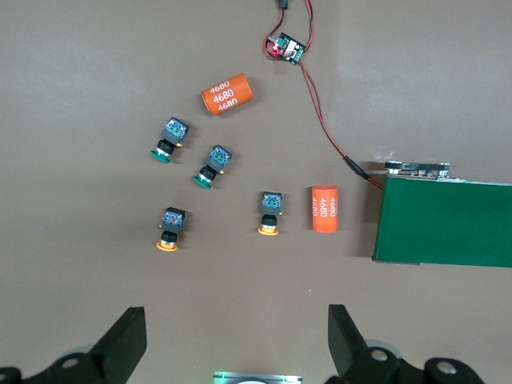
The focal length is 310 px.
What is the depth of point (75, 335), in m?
0.66
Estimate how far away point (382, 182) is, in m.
0.58
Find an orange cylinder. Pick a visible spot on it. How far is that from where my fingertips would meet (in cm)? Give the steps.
Where the fingertips would meet: pixel (239, 312), depth: about 16.4 cm
Orange cylinder: pixel (232, 92), depth: about 51.4 cm
Forward = object depth - fingertip depth = 51.4 - 16.4 = 35.0 cm
Right of the fingertips: about -3.3 cm
Down from the fingertips: about -23.4 cm
Total distance = sqrt(forward^2 + right^2 + down^2) = sqrt(35.0^2 + (-3.3)^2 + (-23.4)^2) = 42.2 cm
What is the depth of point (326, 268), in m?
0.62
